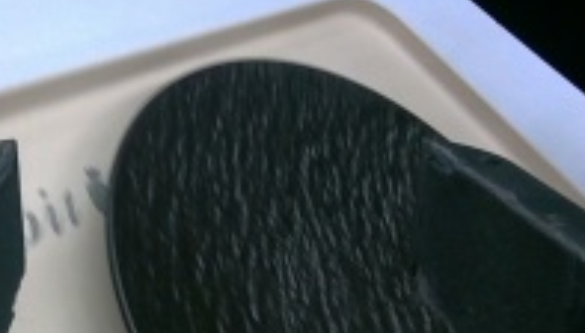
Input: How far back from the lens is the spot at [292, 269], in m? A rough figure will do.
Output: ~0.25 metres
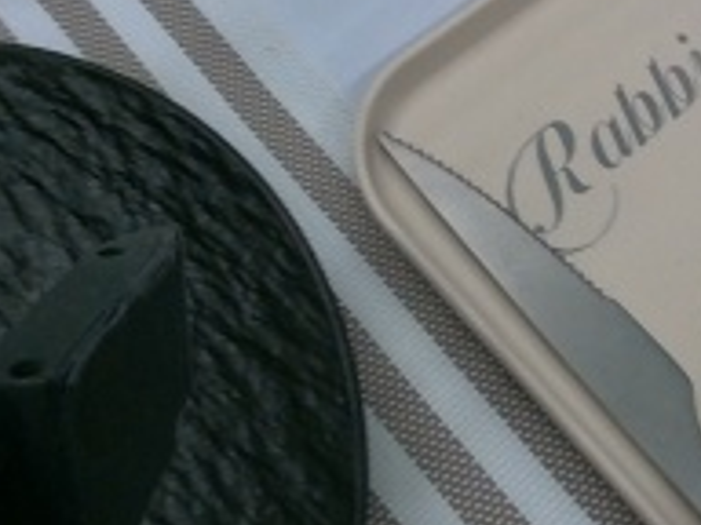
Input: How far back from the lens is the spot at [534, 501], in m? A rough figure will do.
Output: ~0.18 metres
